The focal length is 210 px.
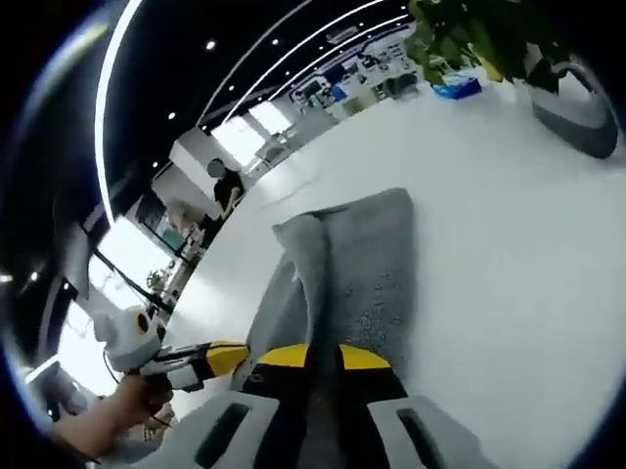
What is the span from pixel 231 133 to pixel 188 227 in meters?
3.401

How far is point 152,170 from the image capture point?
3099mm

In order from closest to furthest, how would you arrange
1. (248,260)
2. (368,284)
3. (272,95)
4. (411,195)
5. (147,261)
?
1. (368,284)
2. (411,195)
3. (248,260)
4. (147,261)
5. (272,95)

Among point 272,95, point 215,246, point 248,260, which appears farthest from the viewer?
point 272,95

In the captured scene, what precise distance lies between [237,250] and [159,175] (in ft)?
14.857

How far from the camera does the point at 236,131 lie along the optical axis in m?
4.372

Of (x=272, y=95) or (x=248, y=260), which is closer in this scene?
(x=248, y=260)

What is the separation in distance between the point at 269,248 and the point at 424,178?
287 millimetres

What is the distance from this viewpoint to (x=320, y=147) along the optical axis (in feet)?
2.429

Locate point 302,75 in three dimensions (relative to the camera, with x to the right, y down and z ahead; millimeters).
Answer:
(-499, -4929, 4376)

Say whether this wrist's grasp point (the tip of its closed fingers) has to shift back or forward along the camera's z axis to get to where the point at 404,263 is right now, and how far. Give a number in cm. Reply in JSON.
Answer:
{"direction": "forward", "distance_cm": 2.5}

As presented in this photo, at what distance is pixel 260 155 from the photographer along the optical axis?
280.2 centimetres

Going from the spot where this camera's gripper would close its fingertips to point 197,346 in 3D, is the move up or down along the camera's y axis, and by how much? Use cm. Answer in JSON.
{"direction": "down", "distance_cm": 7.0}

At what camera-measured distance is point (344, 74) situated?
3879 mm

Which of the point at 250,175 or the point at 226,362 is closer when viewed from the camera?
the point at 226,362

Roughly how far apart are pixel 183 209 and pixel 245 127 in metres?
3.493

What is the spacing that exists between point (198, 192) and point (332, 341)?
472.6 cm

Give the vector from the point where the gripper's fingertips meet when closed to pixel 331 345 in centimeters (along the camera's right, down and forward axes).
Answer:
(-0.4, 1.3, 0.6)

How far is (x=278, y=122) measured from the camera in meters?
5.022

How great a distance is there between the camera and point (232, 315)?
1.011ft

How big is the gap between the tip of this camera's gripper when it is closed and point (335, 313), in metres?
0.023

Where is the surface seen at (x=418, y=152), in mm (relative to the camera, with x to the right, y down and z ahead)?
(145, -141, 259)

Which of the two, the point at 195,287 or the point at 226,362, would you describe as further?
the point at 195,287

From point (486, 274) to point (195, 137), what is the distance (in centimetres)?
475.6

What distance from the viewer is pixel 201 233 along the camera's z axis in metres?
2.236

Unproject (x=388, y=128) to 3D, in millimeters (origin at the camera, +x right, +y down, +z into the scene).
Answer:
(163, -284, 413)

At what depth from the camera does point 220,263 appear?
0.575 meters
